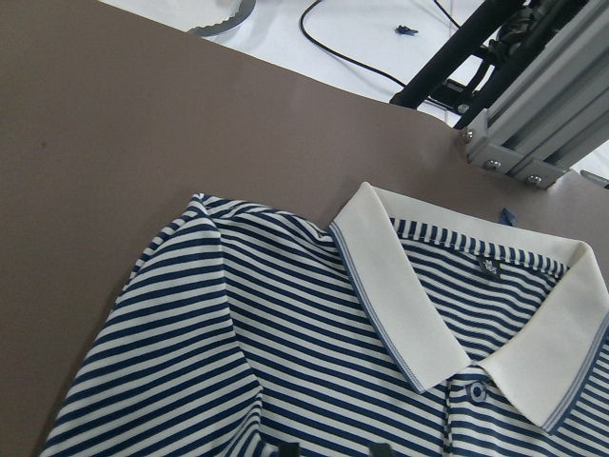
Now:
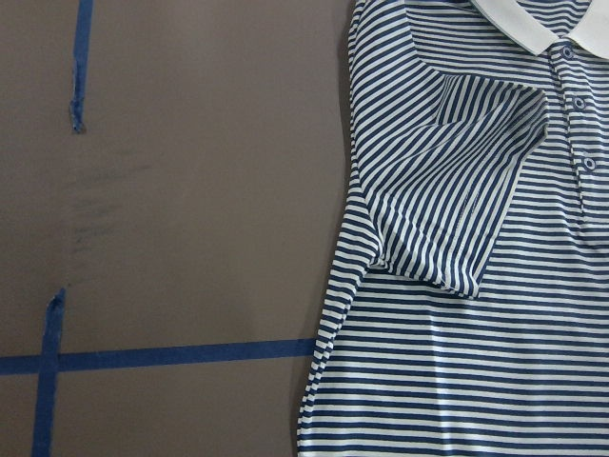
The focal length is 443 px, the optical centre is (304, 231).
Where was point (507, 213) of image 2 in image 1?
out of view
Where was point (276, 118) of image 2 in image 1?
out of view
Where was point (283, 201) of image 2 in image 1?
out of view
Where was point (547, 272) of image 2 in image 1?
out of view
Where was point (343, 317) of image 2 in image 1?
out of view
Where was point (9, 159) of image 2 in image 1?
out of view
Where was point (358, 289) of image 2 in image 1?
out of view
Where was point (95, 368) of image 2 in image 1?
out of view
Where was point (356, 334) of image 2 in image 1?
out of view
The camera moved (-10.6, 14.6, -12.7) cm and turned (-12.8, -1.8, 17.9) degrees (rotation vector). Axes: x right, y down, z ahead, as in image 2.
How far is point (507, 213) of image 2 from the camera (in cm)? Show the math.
In image 1: out of view, so can't triangulate
Estimated depth ≈ 30.5 cm
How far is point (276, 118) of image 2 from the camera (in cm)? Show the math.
In image 1: out of view, so can't triangulate
Estimated depth ≈ 31.3 cm
